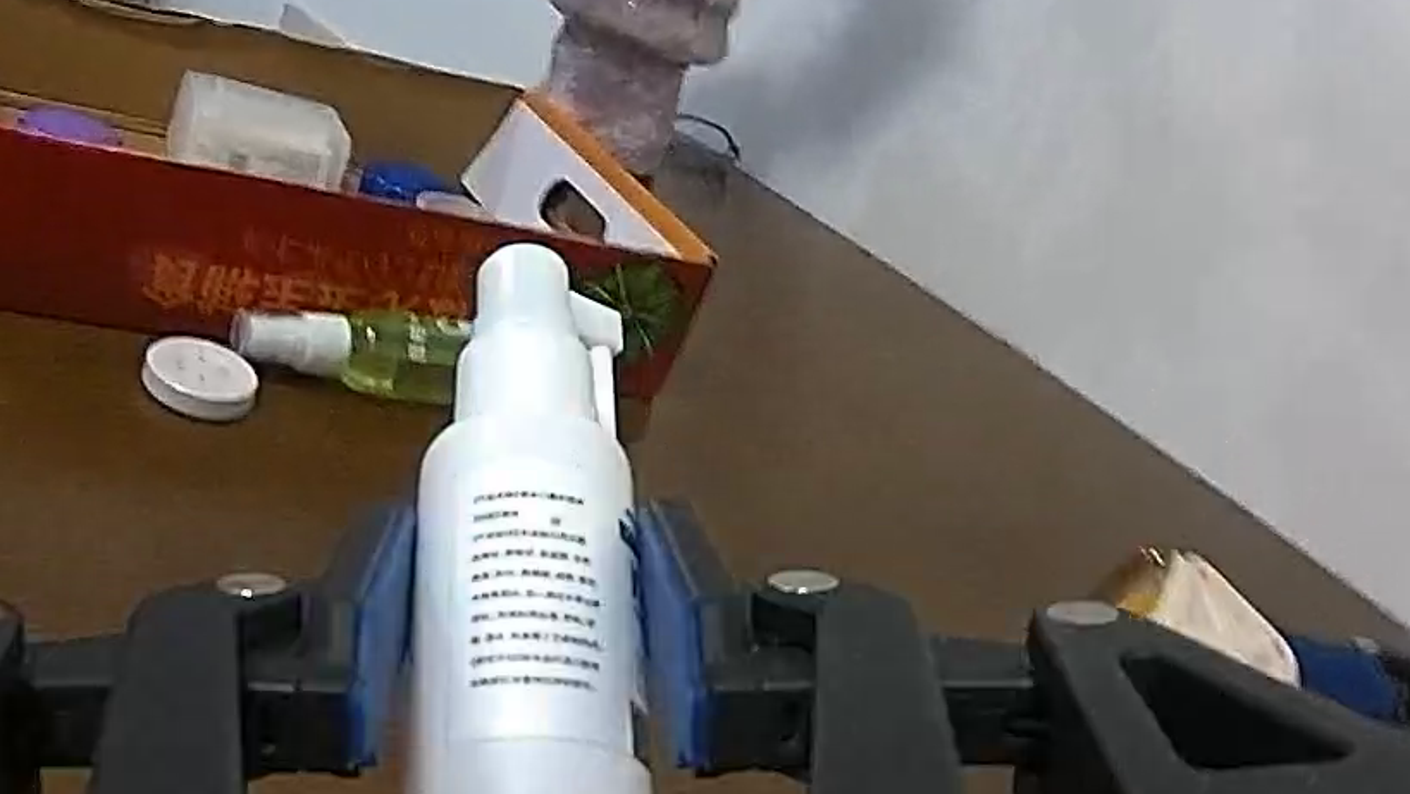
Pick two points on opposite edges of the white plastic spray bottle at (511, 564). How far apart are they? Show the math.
Physical size ≈ 2.3 cm
Endpoints: (415, 561), (634, 569)
Size in pixels = √((634 - 415)² + (569 - 561)²) = 219 px
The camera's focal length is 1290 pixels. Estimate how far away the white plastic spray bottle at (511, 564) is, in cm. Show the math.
Distance from the camera = focal length · physical size / size in pixels = 1290 · 2.3 / 219 = 13.5 cm
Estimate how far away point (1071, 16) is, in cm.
86.5
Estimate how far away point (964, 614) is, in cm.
48.3
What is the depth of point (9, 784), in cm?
8.3
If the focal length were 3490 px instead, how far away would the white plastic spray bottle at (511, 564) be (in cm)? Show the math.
Distance from the camera = focal length · physical size / size in pixels = 3490 · 2.3 / 219 = 36.7 cm
